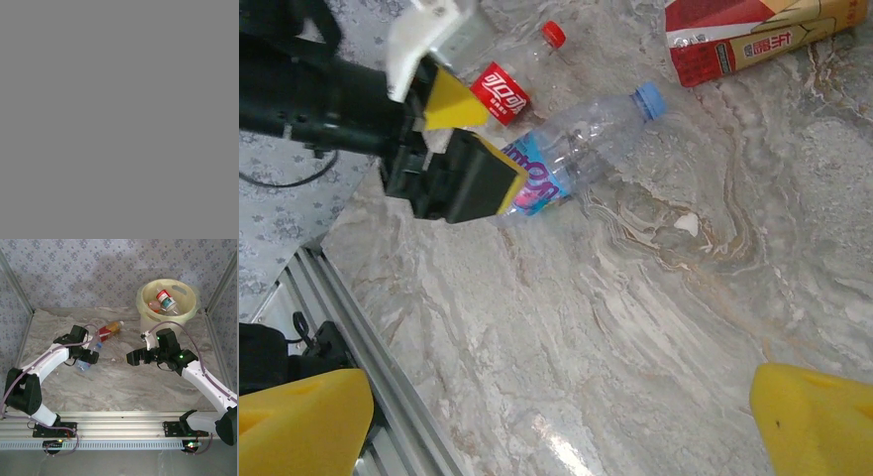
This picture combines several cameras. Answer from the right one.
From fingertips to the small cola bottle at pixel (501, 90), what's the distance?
409 millimetres
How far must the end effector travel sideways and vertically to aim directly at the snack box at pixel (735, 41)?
right: 142 millimetres, up: 84 millimetres
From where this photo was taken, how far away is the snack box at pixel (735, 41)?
306 millimetres
